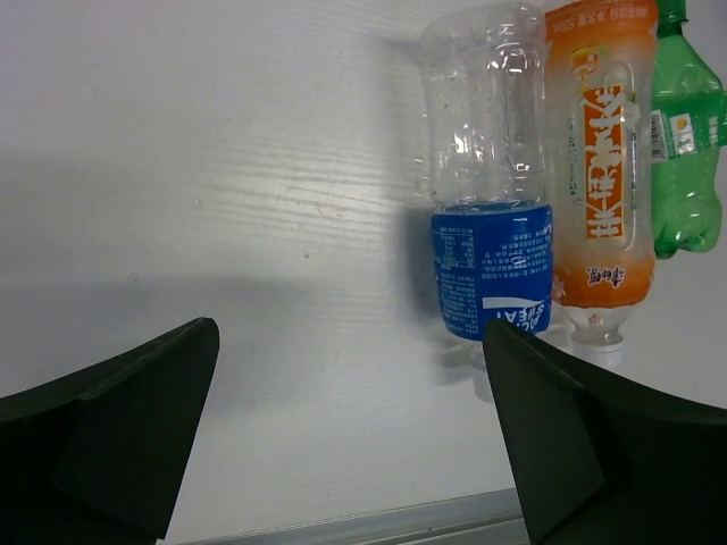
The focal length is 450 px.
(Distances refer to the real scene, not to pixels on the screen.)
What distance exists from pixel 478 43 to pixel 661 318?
0.263 m

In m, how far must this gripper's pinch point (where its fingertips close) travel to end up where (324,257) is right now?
0.098

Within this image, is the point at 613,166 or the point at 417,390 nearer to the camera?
the point at 613,166

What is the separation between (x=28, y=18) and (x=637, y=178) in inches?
11.73

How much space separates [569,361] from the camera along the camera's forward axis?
0.331 feet

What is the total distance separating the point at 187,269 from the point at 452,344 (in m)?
0.163

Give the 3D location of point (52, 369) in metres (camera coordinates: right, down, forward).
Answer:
(-0.144, 0.042, 0.201)

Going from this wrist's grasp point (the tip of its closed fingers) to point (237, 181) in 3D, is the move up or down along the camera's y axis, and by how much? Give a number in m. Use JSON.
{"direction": "up", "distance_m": 0.065}

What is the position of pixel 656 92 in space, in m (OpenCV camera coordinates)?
(0.173, -0.111, 0.262)

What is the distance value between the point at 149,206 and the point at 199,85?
0.061 meters

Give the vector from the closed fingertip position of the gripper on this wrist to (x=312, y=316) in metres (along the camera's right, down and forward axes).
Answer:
(-0.024, 0.004, 0.095)

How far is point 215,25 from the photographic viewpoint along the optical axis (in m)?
0.205

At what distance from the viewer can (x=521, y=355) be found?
0.371 feet

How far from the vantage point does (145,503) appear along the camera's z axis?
103 millimetres

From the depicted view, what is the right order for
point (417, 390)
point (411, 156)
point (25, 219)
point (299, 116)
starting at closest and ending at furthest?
point (25, 219) < point (299, 116) < point (411, 156) < point (417, 390)

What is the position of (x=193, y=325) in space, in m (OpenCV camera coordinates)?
(-0.053, 0.014, 0.135)

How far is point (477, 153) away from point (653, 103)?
10.8cm

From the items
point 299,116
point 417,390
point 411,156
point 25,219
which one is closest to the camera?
point 25,219

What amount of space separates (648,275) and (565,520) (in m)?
0.209

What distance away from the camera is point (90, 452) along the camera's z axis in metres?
0.082

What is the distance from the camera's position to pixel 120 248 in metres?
0.204

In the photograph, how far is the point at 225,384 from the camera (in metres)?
0.232

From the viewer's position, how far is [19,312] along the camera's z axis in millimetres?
193

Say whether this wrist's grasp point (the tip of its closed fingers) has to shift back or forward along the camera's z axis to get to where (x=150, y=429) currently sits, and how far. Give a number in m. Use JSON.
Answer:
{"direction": "back", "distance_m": 0.045}

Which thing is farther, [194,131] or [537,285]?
[537,285]

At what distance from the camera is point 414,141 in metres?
0.252
